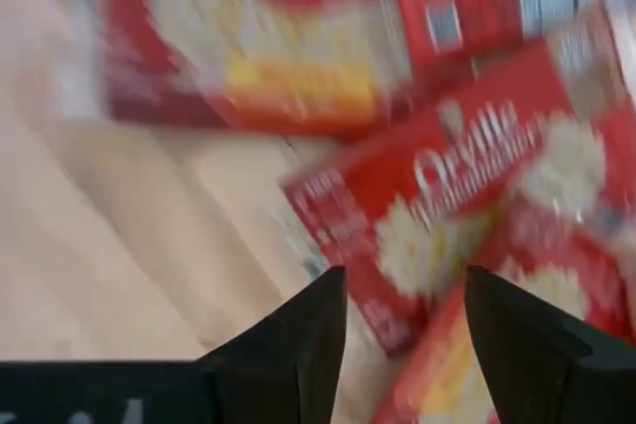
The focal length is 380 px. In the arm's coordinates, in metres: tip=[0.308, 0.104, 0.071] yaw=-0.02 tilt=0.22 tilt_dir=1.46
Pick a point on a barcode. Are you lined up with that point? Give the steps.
Barcode: at (443, 24)
Spot straight below the gripper: (394, 233)
Gap right in the image ~ 0.023 m
Gap up in the image ~ 0.095 m
Image right, in the arm's axes = (cos(yaw), sin(yaw)) = (cos(-0.02), sin(-0.02)) = (1.000, -0.020)
Image up, in the arm's axes = (-sin(yaw), cos(yaw)) = (0.020, 1.000)
Move = gap right * image right + gap up * image up = 0.023 * (1.000, -0.020) + 0.095 * (0.020, 1.000) = (0.025, 0.095) m
Goal = tip + move = (0.308, 0.104) + (0.025, 0.095) = (0.333, 0.199) m
Length of the move = sqrt(0.025**2 + 0.095**2) = 0.098 m
Lined up (within 0.02 m)? 0.098 >= 0.02, so no
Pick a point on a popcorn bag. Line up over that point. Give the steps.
Popcorn bag: at (556, 136)
Spot straight below the gripper: (394, 233)
Gap right in the image ~ 0.074 m
Gap up in the image ~ 0.044 m
Image right, in the arm's axes = (cos(yaw), sin(yaw)) = (cos(-0.02), sin(-0.02)) = (1.000, -0.020)
Image up, in the arm's axes = (-sin(yaw), cos(yaw)) = (0.020, 1.000)
Move = gap right * image right + gap up * image up = 0.074 * (1.000, -0.020) + 0.044 * (0.020, 1.000) = (0.075, 0.043) m
Goal = tip + move = (0.308, 0.104) + (0.075, 0.043) = (0.383, 0.147) m
Length of the move = sqrt(0.075**2 + 0.043**2) = 0.086 m
Lined up to begin with (within 0.02 m)? 0.086 >= 0.02, so no
